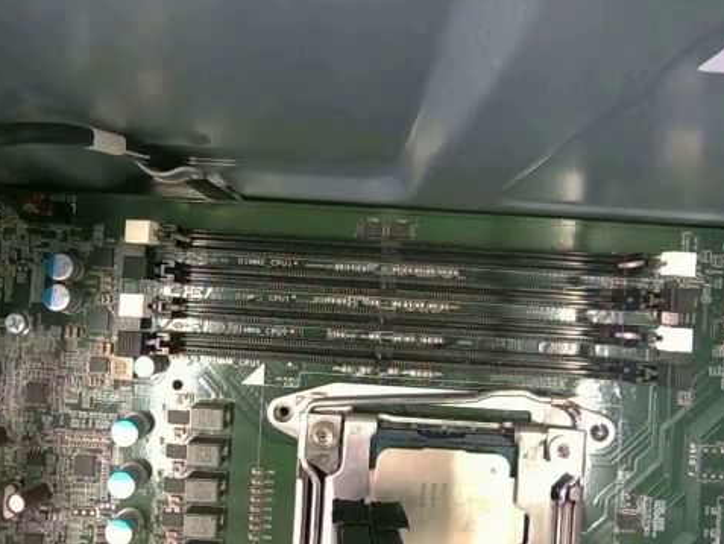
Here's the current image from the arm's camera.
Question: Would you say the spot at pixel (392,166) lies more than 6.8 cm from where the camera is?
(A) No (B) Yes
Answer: (B)

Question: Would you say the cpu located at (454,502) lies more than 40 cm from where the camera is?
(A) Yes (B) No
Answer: (B)

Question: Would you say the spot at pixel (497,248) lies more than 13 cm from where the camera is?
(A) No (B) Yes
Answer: (B)

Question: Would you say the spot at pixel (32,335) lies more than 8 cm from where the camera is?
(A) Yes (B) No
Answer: (A)

